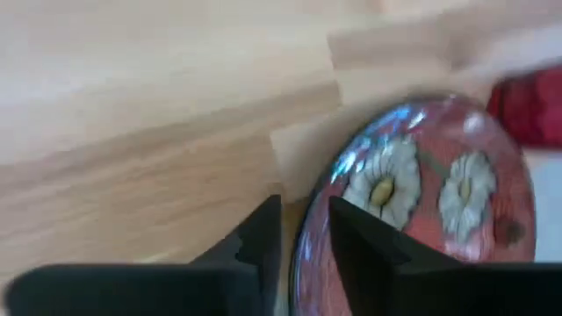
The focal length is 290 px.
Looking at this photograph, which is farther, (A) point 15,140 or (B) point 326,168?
(B) point 326,168

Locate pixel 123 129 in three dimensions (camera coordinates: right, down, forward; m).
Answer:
(-0.075, -0.015, 0.133)

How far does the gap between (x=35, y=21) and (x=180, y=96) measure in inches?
2.46

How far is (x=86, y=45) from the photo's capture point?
0.124 m

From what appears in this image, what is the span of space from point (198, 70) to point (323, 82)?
0.075 metres

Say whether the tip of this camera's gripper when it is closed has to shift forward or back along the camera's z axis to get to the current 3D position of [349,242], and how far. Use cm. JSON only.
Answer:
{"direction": "back", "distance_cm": 2.7}

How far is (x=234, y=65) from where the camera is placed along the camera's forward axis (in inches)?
5.96

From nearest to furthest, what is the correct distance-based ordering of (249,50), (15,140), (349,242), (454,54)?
(349,242) → (15,140) → (249,50) → (454,54)

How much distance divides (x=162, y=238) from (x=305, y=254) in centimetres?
7.5

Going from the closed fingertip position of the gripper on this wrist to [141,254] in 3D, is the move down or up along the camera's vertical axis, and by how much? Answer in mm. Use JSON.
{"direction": "down", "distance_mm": 27}

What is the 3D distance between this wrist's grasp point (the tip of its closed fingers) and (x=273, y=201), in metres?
0.019

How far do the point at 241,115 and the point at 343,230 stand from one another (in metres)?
0.092

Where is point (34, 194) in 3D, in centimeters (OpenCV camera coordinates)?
(-10.8, 1.5, 12.2)

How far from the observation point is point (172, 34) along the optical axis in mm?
138

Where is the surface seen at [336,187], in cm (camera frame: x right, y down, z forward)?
(3.1, 1.5, 16.3)

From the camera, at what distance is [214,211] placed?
15.4 cm

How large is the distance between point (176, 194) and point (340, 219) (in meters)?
0.091

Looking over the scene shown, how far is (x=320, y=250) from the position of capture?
0.158 metres

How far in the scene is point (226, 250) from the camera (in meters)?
0.063

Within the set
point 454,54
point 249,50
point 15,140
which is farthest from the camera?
point 454,54

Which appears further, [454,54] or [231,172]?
[454,54]

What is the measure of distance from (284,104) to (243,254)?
0.117m

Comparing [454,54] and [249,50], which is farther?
[454,54]

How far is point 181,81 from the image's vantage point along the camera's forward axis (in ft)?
0.464

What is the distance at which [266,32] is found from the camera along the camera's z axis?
6.18 inches

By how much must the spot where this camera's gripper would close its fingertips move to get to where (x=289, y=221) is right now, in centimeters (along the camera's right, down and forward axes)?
(-0.7, 1.7, 6.1)

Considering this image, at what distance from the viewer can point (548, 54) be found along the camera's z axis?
0.273m
